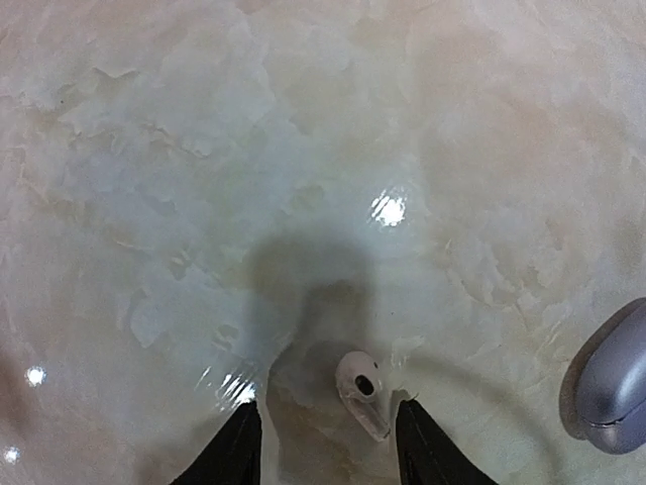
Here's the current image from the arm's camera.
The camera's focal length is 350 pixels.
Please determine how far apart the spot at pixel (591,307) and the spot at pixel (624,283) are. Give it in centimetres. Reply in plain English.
Straight-line distance, the spot at pixel (591,307) to the spot at pixel (624,283): 1.9cm.

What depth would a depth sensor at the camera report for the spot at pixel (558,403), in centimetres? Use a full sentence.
The estimated depth of the spot at pixel (558,403) from the camera is 9.7cm.

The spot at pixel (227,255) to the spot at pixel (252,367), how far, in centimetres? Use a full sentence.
The distance from the spot at pixel (227,255) to the spot at pixel (252,367) is 3.7cm.

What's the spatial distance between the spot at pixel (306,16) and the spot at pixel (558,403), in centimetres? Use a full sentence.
The real-world distance between the spot at pixel (306,16) and the spot at pixel (558,403) is approximately 17.0cm.

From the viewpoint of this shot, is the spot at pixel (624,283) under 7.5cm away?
no

